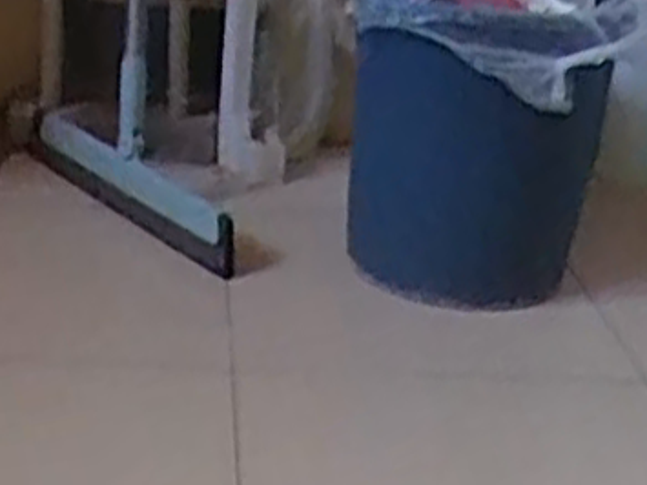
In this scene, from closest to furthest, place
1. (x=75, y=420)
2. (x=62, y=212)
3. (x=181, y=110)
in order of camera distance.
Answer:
(x=75, y=420) < (x=62, y=212) < (x=181, y=110)

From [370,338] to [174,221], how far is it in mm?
229

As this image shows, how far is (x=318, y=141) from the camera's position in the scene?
1219 mm

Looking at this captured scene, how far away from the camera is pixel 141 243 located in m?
1.01

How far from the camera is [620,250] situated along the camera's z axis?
116.5cm

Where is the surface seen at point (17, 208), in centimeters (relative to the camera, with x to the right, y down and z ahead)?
(-26.9, -3.0, 105.2)

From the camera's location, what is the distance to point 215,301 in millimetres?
937

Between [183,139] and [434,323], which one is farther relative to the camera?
[183,139]

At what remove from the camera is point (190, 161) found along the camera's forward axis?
118.1 cm

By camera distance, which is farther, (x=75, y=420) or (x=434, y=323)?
(x=434, y=323)

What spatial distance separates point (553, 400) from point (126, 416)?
0.976 feet

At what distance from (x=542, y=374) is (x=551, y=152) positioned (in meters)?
0.18

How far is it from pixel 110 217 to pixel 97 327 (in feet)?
0.74

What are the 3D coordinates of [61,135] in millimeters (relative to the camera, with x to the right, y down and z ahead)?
(-254, -103, 1159)

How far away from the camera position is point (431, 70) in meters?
0.88

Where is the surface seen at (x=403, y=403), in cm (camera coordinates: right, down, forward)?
(5.8, 11.6, 86.5)

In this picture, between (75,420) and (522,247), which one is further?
(522,247)

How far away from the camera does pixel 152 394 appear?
0.82 meters

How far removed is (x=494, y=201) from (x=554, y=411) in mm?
185

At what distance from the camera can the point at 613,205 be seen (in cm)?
115.9

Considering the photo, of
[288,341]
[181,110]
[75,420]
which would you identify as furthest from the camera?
[181,110]

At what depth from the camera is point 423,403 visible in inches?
33.93

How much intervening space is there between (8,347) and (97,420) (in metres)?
0.09
